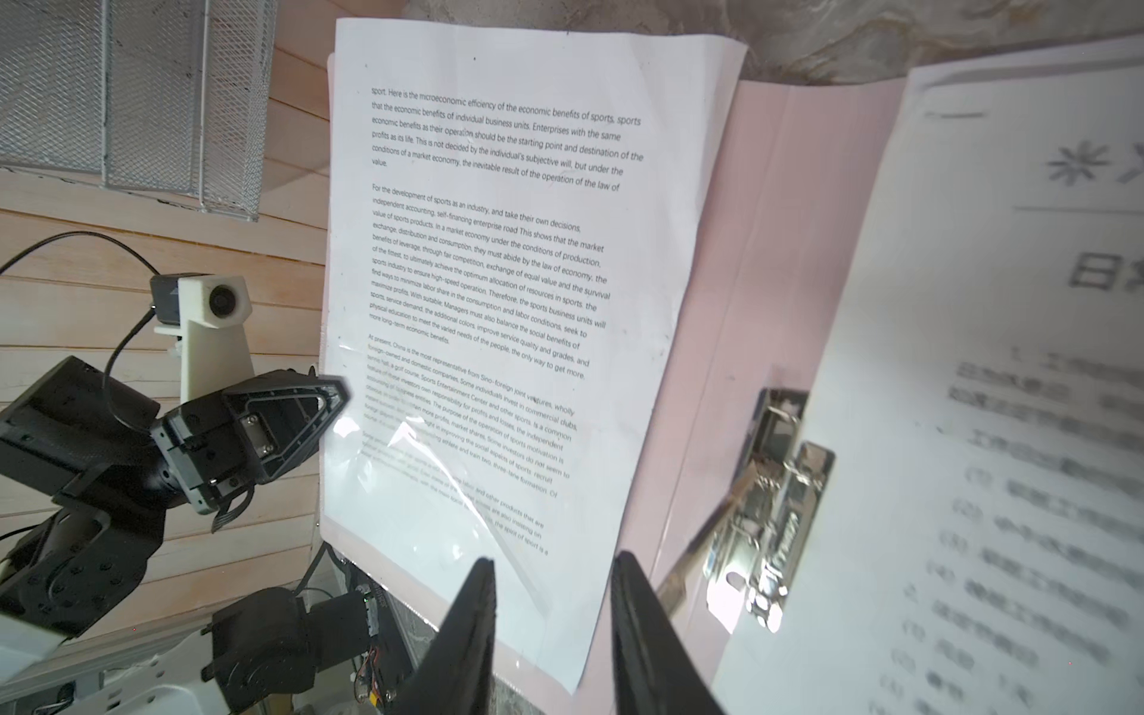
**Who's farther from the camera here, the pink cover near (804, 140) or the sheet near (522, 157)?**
The sheet is further away.

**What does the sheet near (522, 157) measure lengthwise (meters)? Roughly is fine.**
I'd say 0.30 m.

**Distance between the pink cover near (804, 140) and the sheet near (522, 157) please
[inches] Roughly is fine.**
It comes to 5 in.

